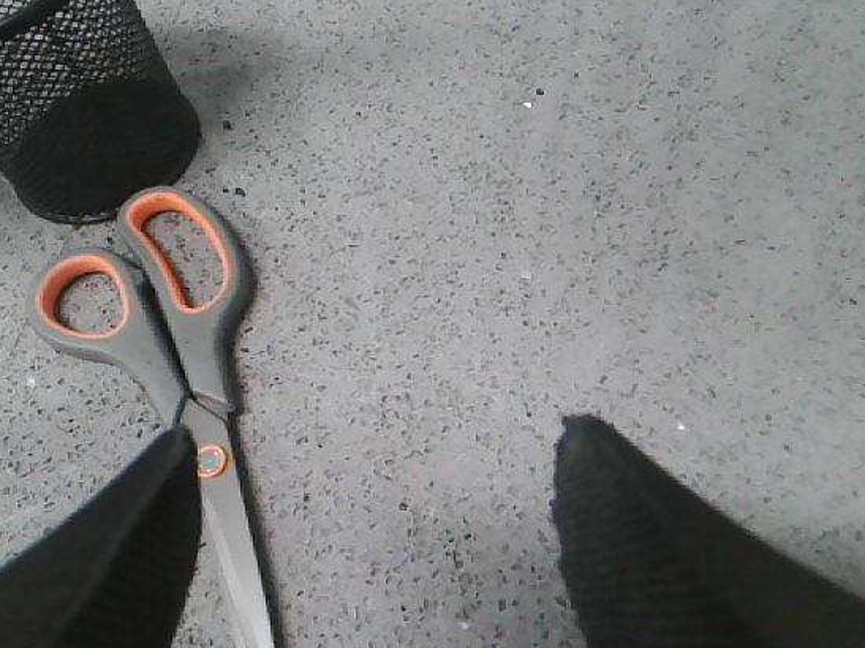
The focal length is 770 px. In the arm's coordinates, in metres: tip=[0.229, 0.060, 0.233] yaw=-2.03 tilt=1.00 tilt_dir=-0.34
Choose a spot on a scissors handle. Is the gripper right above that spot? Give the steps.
Scissors handle: pixel (204, 326)
Spot straight below the gripper: (475, 639)
Offset right in the image ~ -0.083 m
Offset up in the image ~ 0.103 m
Image right, in the arm's axes = (cos(yaw), sin(yaw)) = (cos(-2.03), sin(-2.03)) = (-0.443, -0.896)
Image up, in the arm's axes = (-sin(yaw), cos(yaw)) = (0.896, -0.443)
Move = offset right * image right + offset up * image up = -0.083 * (-0.443, -0.896) + 0.103 * (0.896, -0.443) = (0.129, 0.029) m
New position = tip + move = (0.229, 0.060) + (0.129, 0.029) = (0.358, 0.089) m
Length of the move = sqrt(0.129**2 + 0.029**2) = 0.132 m
Lined up (within 0.02 m)? 0.132 >= 0.02, so no
